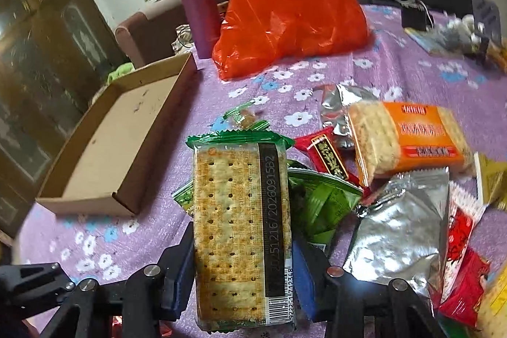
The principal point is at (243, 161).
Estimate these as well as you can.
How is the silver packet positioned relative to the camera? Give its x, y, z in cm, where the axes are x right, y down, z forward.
(8.6, 3.4, 9.7)
